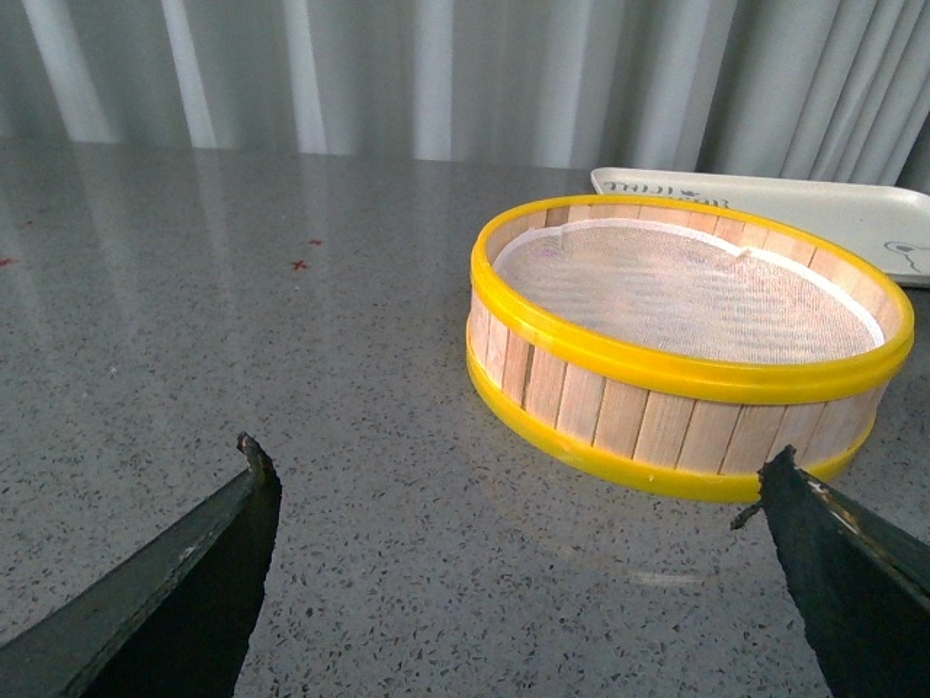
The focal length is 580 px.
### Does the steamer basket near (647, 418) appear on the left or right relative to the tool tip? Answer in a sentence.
The steamer basket near (647, 418) lies to the gripper's right.

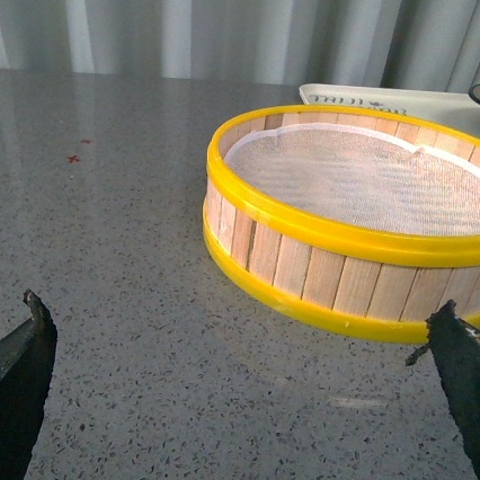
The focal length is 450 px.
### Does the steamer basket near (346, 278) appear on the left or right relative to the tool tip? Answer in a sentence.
The steamer basket near (346, 278) lies to the gripper's right.

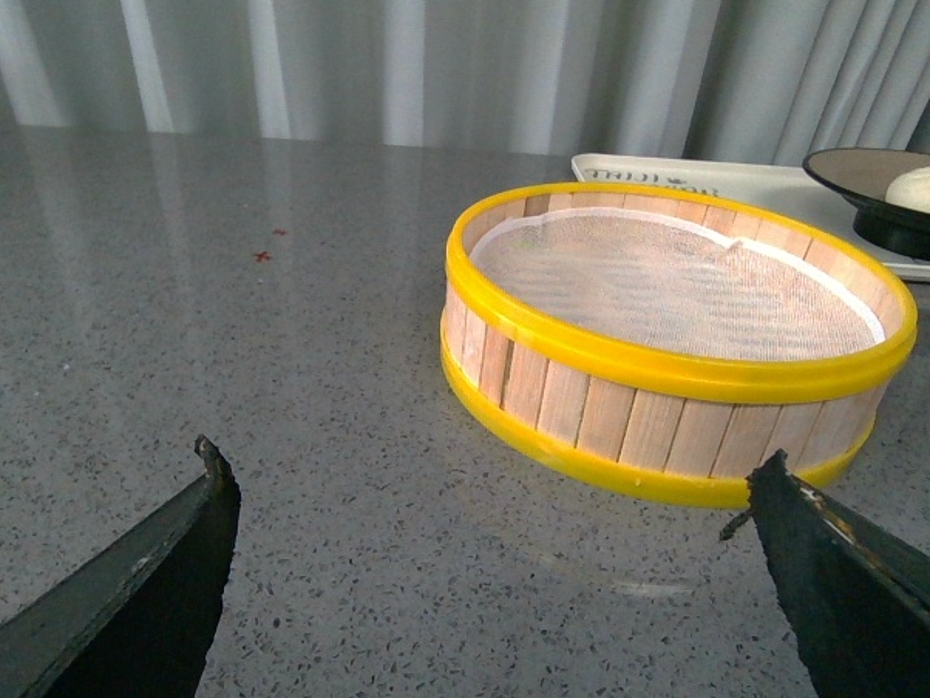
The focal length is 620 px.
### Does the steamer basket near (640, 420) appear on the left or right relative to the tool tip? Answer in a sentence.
The steamer basket near (640, 420) lies to the gripper's right.

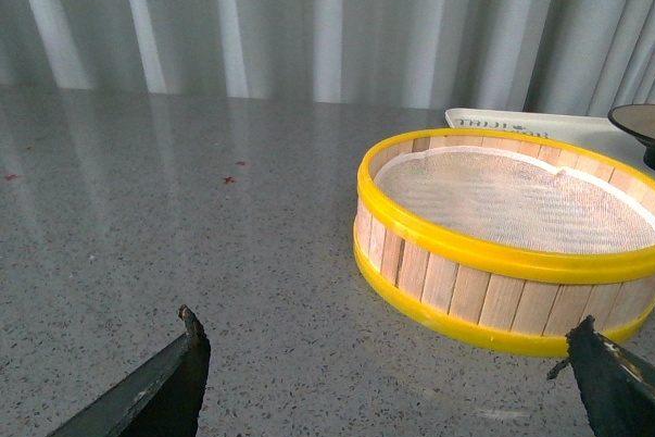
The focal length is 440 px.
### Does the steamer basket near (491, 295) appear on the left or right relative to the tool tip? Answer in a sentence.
The steamer basket near (491, 295) lies to the gripper's right.

